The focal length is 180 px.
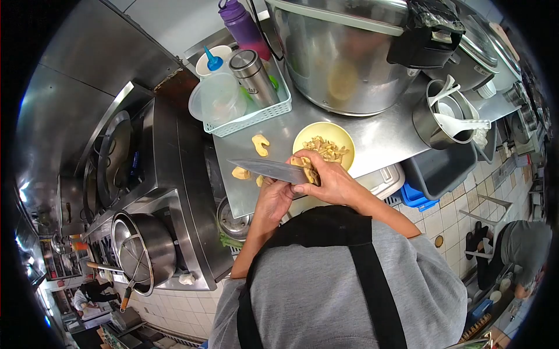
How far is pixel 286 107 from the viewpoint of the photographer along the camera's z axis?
457 mm

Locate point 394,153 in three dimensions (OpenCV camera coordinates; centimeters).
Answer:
(31.0, -8.6, 43.3)

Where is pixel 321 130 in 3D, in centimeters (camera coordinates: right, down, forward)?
(9.7, -14.5, 46.1)

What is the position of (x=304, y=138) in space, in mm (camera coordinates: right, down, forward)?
(51, -119, 461)

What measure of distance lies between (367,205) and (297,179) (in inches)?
5.68

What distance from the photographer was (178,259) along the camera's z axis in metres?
0.595

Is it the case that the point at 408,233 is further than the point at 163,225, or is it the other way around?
the point at 163,225

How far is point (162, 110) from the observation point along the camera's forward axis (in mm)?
592

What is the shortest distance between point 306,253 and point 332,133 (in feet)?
1.102

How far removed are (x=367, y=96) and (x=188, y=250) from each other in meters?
0.789

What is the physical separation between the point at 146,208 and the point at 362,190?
2.683 feet

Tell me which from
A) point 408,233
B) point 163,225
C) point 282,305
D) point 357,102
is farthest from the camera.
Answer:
point 163,225

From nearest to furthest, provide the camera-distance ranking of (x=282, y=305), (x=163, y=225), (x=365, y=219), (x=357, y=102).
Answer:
1. (x=282, y=305)
2. (x=365, y=219)
3. (x=357, y=102)
4. (x=163, y=225)

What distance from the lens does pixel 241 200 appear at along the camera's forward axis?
0.514 meters

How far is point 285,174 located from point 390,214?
23.0 centimetres

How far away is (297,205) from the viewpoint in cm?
64.4

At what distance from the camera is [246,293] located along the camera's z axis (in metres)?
0.234

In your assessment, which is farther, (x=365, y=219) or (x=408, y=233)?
(x=408, y=233)

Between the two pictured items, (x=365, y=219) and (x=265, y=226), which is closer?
(x=365, y=219)

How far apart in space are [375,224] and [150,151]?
0.715 metres

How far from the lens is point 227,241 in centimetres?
78.7

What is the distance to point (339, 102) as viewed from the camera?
0.440 metres

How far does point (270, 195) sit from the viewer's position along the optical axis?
0.334 metres
